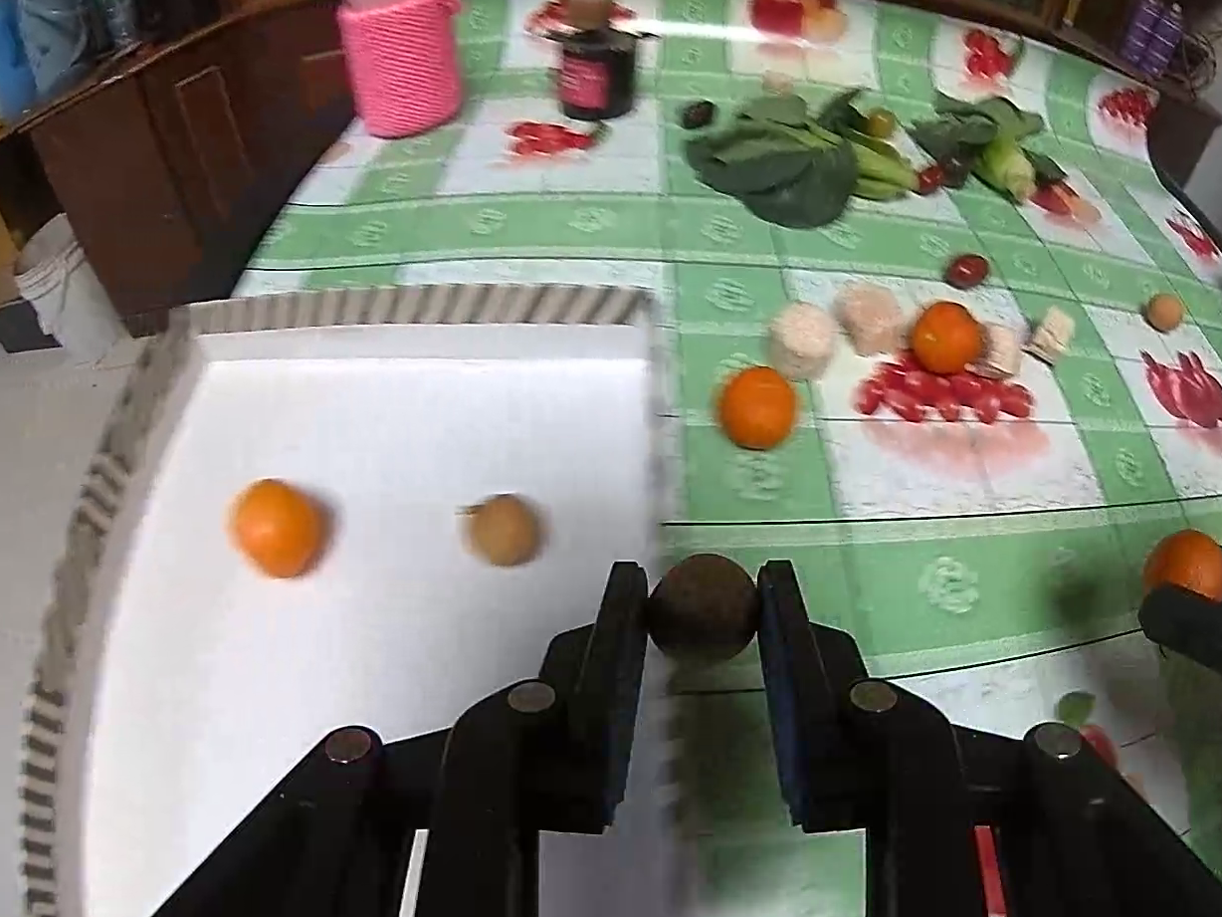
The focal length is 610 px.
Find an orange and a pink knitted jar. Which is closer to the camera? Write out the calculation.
Orange: at (754, 400), depth ≈ 22.0 cm
Pink knitted jar: at (400, 54), depth ≈ 30.8 cm
Comparison: 22.0 < 30.8
Closer to the camera: orange
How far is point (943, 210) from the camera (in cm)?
36.2
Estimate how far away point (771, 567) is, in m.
0.116
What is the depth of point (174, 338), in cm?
19.7
